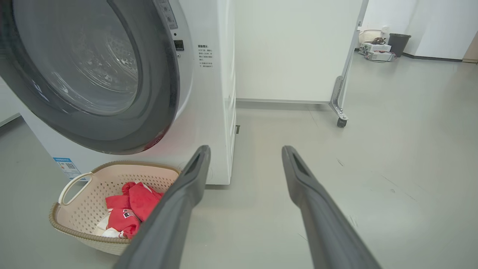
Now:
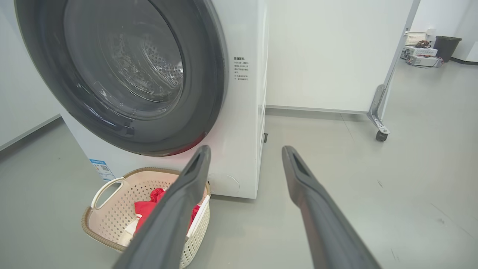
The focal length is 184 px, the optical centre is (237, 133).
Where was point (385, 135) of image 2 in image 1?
[344, 121]
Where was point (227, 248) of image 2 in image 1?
[203, 232]
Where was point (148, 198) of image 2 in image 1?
[119, 193]
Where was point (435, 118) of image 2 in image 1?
[387, 105]
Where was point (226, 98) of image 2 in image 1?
[193, 85]
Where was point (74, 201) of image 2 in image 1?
[38, 204]
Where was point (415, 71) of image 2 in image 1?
[372, 65]
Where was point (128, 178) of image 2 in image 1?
[97, 173]
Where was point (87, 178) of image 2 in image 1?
[52, 179]
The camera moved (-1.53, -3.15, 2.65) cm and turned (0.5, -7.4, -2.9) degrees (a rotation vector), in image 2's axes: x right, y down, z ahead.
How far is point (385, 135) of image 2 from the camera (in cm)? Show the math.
Same point in image 1: (344, 121)
Lens distortion: small
Corrected for the turn = (344, 121) rotated by (-0.5, 7.4, 2.9) degrees = (379, 128)
Shift in y = 128 − 135 = -7 px, too small to triangulate
Depth by eye ≈ 82.3 cm
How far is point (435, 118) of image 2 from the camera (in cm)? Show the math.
Same point in image 1: (387, 105)
Lens distortion: too large to triangulate
Depth by eye ≈ 100.9 cm
